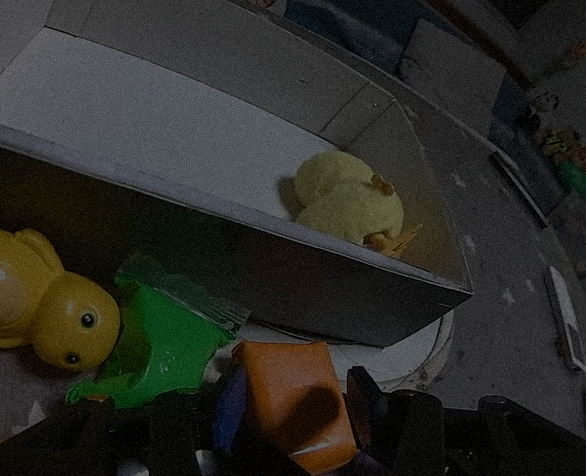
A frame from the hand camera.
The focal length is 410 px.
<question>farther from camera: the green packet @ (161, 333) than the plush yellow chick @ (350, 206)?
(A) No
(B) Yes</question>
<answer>(A)</answer>
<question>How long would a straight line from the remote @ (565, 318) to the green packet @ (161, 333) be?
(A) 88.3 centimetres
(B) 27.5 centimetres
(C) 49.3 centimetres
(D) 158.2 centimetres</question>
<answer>(C)</answer>
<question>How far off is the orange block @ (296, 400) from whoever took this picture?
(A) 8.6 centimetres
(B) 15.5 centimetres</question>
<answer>(B)</answer>
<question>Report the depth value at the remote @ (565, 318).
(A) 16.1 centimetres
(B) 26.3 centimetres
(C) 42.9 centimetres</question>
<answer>(C)</answer>
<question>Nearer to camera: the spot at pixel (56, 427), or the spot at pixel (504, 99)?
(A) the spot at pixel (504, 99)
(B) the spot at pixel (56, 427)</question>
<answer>(B)</answer>
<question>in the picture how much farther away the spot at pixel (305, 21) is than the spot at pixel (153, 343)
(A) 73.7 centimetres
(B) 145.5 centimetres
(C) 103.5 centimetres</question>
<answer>(B)</answer>
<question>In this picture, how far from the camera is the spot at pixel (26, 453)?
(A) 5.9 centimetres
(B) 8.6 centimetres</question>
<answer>(A)</answer>
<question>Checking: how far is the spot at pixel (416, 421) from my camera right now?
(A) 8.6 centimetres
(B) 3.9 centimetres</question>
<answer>(A)</answer>
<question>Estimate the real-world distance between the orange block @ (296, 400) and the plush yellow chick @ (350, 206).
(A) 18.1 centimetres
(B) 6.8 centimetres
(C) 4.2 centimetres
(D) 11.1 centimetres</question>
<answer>(D)</answer>
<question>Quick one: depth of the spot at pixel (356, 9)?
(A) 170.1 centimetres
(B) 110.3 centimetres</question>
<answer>(A)</answer>
